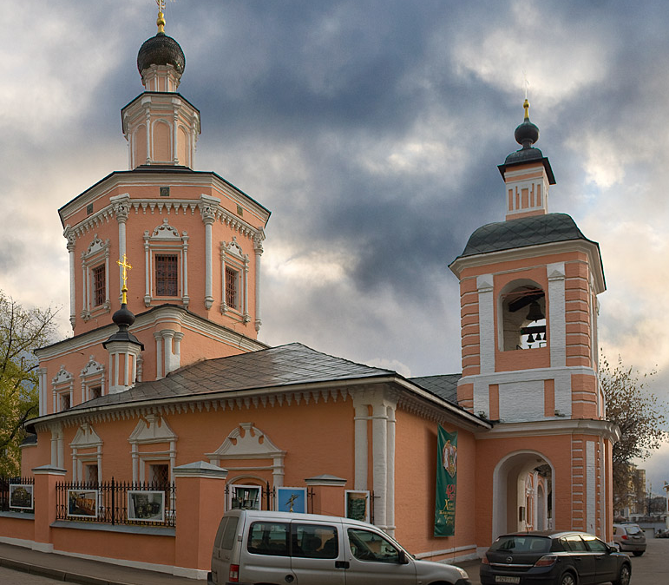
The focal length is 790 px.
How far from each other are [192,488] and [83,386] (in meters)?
13.1

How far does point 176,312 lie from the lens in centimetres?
2386

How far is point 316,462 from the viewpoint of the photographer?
16.7 meters

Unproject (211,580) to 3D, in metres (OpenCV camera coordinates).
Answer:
(-1.76, 4.11, 11.22)

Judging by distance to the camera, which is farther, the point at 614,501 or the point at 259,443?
the point at 614,501

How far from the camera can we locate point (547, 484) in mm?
45269

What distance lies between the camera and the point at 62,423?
22.2 meters

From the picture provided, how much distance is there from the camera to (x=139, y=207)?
26.1 metres

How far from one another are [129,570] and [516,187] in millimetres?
16940

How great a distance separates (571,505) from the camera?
71.7 feet

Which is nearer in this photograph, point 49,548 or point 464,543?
point 49,548

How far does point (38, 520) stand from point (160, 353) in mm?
7045

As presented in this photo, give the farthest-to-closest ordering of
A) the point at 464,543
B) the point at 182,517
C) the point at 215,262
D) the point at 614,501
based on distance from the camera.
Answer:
1. the point at 614,501
2. the point at 215,262
3. the point at 464,543
4. the point at 182,517

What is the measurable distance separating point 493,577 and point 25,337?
2717 centimetres

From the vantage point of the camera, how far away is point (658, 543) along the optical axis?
46.2 metres

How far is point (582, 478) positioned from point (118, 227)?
639 inches

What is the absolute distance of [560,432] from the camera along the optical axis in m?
22.4

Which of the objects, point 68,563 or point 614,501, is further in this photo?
point 614,501

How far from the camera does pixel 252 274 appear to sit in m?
28.2

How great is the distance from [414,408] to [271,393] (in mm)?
3239

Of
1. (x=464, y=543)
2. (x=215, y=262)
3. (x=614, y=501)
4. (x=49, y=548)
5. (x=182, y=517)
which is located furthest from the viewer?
(x=614, y=501)

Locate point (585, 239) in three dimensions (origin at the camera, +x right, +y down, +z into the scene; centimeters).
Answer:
(717, -150, 2296)

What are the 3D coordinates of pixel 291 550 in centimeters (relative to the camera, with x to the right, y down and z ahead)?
(-60, 354, 1082)
